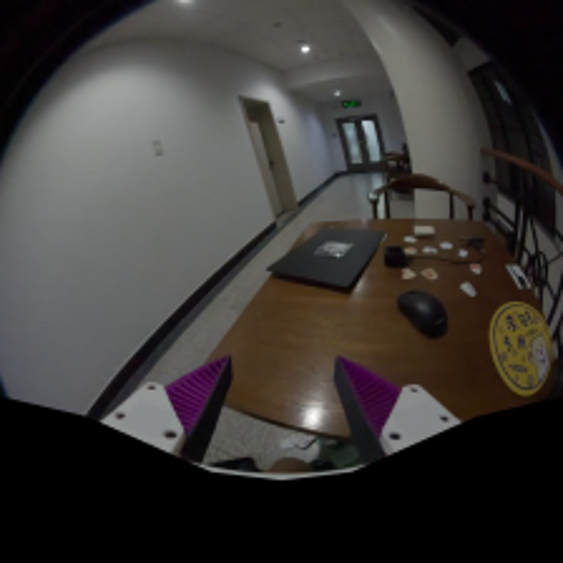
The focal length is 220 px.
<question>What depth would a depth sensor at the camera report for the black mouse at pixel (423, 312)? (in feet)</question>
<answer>1.0</answer>
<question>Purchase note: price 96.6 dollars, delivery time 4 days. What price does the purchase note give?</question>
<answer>96.6 dollars</answer>
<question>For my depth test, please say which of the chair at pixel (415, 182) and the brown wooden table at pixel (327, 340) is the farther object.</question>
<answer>chair</answer>
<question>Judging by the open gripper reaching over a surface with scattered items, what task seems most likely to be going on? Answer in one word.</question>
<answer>Tidying</answer>
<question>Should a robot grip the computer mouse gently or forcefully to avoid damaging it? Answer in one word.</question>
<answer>Gently</answer>
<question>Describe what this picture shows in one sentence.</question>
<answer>A gripper with two purple-ridged fingers faces a brown wooden table in a hallway, with a flat dark rectangular object, a black computer mouse, a round yellow disc and small scattered pieces on it.</answer>
